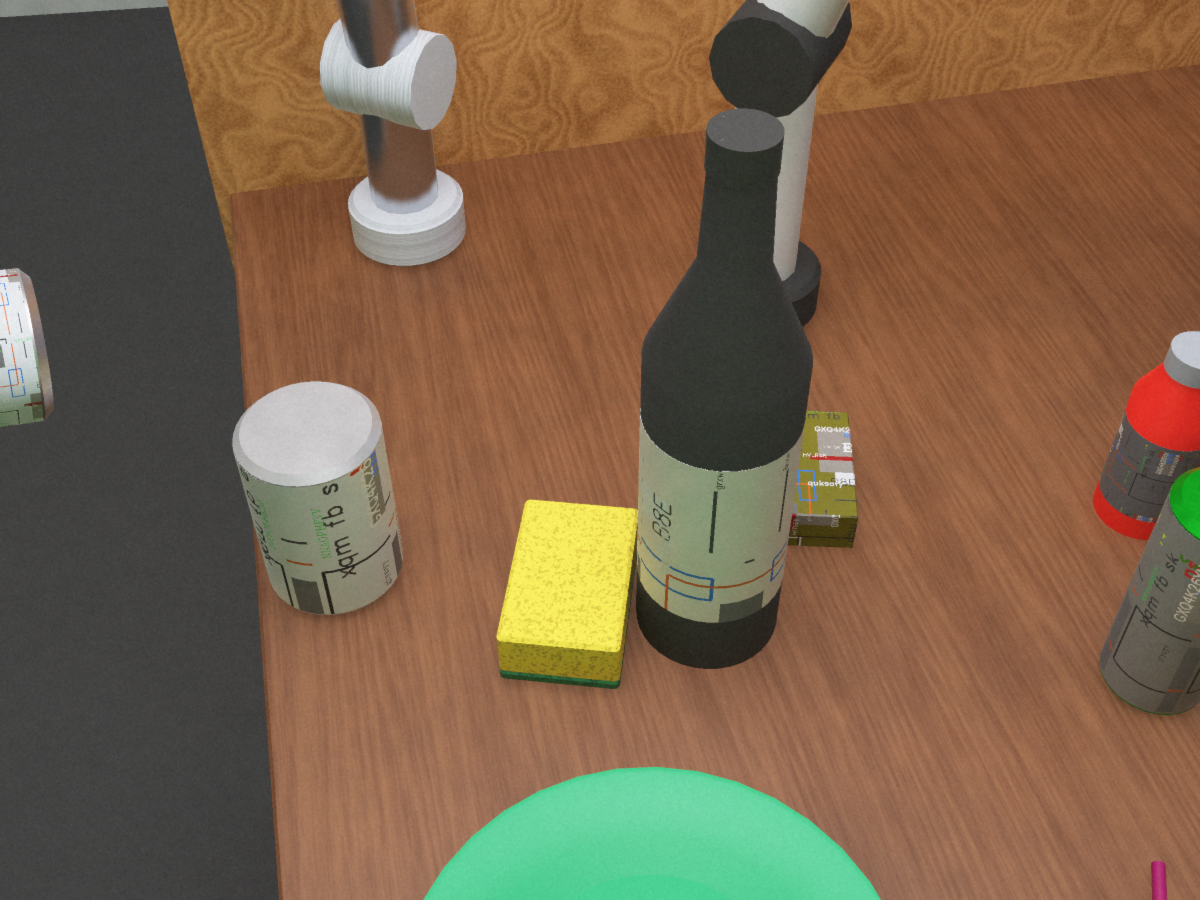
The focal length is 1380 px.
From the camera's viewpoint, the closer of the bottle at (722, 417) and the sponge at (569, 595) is the bottle.
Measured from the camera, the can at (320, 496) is 0.67 meters away.
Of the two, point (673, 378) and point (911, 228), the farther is point (911, 228).
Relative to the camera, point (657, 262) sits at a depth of 0.95 meters.
